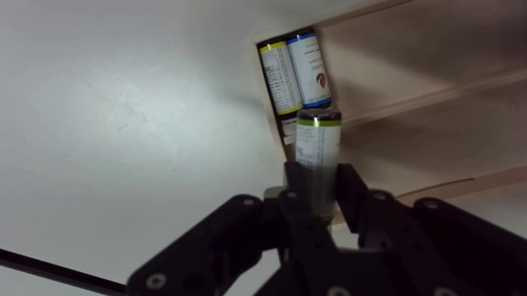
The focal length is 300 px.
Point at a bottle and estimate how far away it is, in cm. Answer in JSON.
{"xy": [317, 144], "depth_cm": 16.2}
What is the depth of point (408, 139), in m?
0.277
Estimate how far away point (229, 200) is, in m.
0.122
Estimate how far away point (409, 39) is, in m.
0.258
